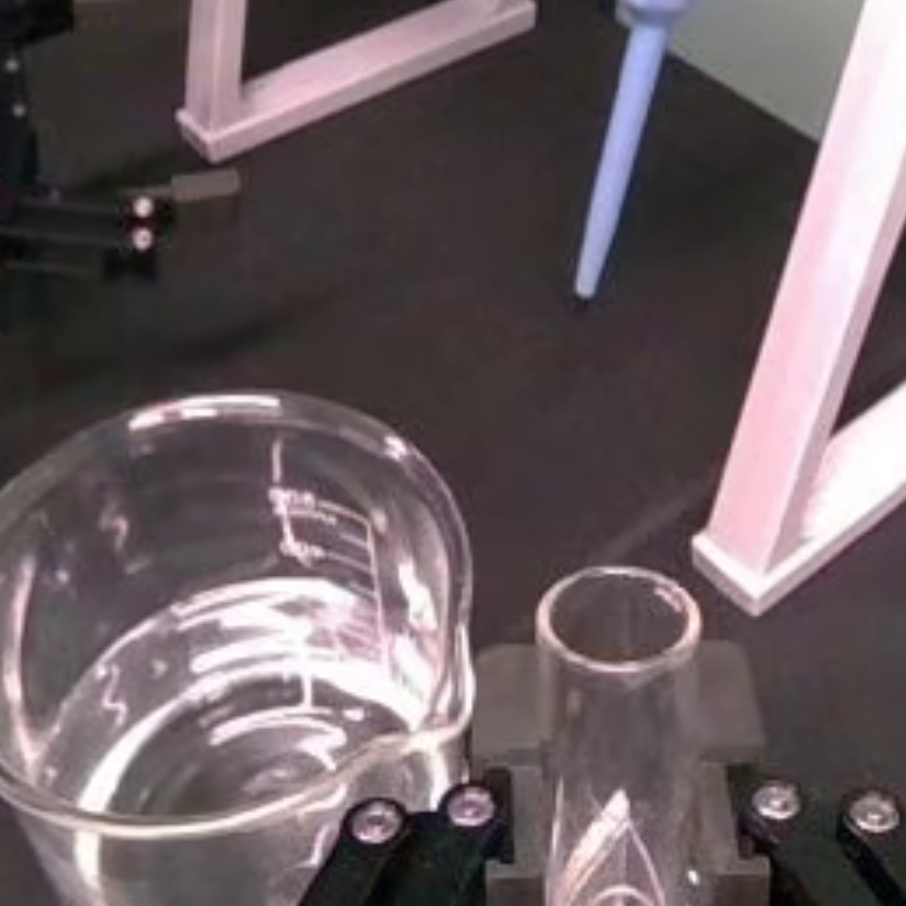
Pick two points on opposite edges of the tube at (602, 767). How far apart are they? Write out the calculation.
Actual size: about 1.5 cm
Endpoints: (547, 767), (694, 767)
Size in the image = 694 - 547 = 147 px
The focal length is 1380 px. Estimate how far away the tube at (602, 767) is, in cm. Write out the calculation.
Depth = focal length * actual size / size in the image = 1380 * 1.5 / 147 = 14.1 cm
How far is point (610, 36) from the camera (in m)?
0.62
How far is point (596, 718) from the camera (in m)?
0.14
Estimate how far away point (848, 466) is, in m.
0.41
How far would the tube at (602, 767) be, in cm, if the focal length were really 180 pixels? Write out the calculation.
Depth = focal length * actual size / size in the image = 180 * 1.5 / 147 = 1.8 cm
